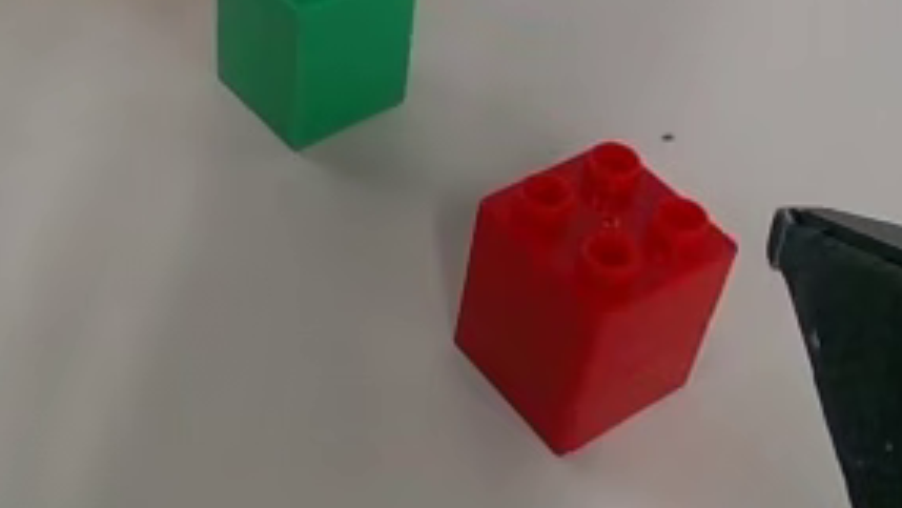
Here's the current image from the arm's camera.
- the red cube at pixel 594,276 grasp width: 0.048 metres
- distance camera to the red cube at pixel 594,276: 0.197 metres
